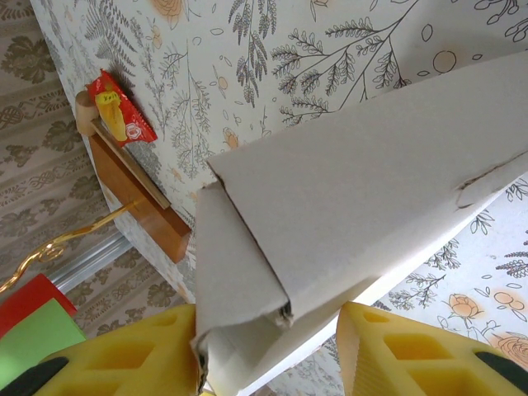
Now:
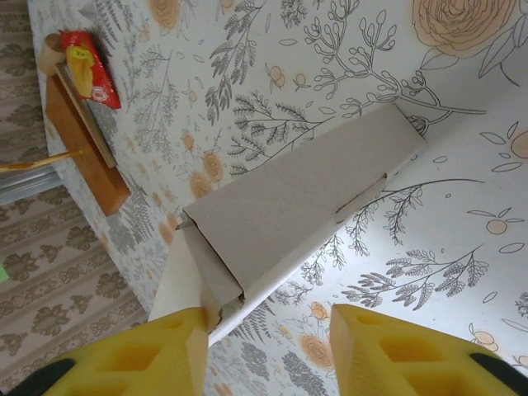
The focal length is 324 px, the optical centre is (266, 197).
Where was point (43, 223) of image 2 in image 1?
[123, 288]
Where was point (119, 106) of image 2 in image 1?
[155, 137]
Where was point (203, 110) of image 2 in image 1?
[239, 94]
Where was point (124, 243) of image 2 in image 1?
hidden
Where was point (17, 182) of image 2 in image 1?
[93, 254]
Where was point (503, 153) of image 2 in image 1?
out of view
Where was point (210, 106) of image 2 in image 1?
[245, 83]
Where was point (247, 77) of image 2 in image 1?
[279, 18]
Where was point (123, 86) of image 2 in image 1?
[153, 112]
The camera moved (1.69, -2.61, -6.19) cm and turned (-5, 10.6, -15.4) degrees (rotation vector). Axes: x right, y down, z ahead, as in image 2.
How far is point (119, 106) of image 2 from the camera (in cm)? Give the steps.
Same point in image 1: (155, 137)
Lens distortion: small
Corrected for the turn = (155, 137) rotated by (5, -10.6, 15.4) degrees = (106, 62)
Disparity in y = 62 − 106 = -44 px
Pixels from centre = 62 − 197 = -135 px
Depth = (focal length × move down − pixels from centre × move ahead) / disparity = (324 × (-2.61) − (-135) × (-6.19)) / (-44) = (-845.64 − 835.65) / (-44) = -1681.29 / (-44) = 38.2 cm
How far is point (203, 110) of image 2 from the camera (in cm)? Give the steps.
Same point in image 1: (239, 94)
Lens distortion: small
Corrected for the turn = (239, 94) rotated by (5, -10.6, 15.4) degrees = (210, 47)
Disparity in y = 47 − 110 = -63 px
Pixels from centre = 47 − 197 = -150 px
Depth = (focal length × move down − pixels from centre × move ahead) / disparity = (324 × (-2.61) − (-150) × (-6.19)) / (-63) = (-845.64 − 928.5) / (-63) = -1774.14 / (-63) = 28.2 cm
